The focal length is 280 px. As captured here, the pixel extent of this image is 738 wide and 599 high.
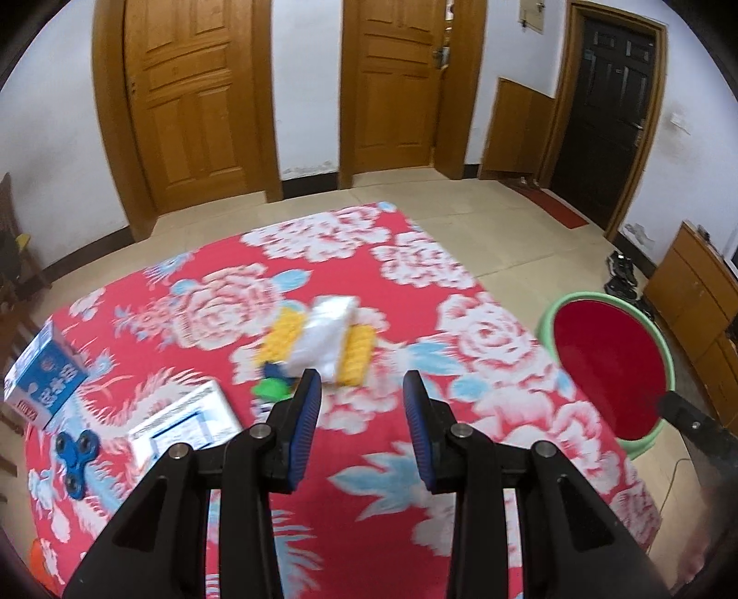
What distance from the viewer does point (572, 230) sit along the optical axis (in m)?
1.587

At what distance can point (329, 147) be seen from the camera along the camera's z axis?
1.447 metres

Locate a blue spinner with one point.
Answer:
[76,454]

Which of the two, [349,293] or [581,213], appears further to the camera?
[581,213]

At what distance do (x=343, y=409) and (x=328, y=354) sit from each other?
0.043 meters

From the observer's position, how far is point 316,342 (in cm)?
17.7

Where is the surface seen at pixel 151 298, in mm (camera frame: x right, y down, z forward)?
(-244, -8, 255)

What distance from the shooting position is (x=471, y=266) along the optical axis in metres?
1.199

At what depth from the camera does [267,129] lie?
1.224m

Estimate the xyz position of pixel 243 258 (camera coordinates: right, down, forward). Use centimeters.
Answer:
(-14.1, -5.3, 30.3)

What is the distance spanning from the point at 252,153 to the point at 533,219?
6.079 feet

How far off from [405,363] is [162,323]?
0.781ft

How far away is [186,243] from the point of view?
126.1 centimetres

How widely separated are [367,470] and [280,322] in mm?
129

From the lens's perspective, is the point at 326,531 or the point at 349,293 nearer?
the point at 326,531

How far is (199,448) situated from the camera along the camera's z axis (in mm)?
142

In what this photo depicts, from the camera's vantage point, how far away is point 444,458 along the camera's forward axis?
0.229ft
